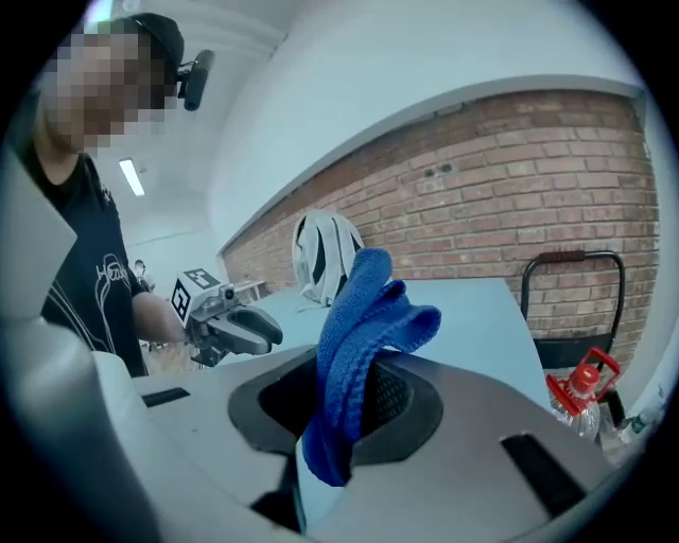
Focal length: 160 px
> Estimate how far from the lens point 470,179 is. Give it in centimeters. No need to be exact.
46 cm.
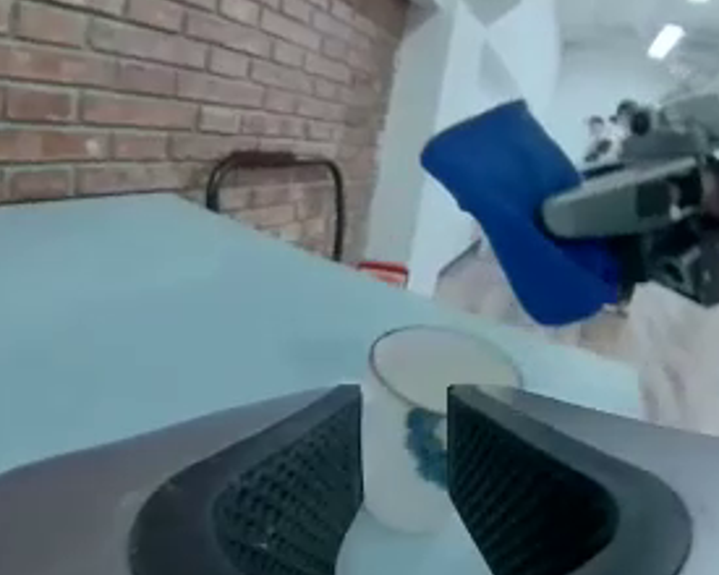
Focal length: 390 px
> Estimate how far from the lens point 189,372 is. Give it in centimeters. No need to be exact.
31 cm.
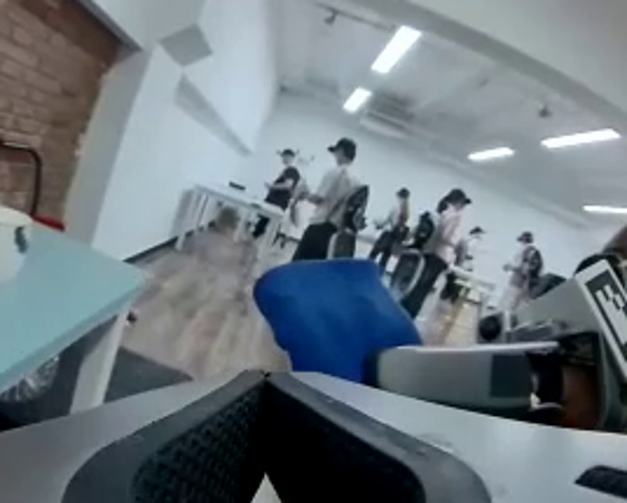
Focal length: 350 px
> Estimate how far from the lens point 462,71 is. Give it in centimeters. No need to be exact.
377 cm.
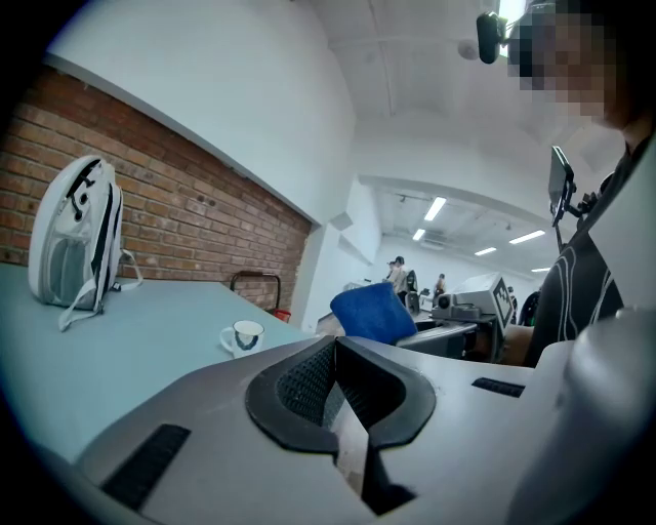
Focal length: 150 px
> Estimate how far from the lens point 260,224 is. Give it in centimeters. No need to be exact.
109 cm.
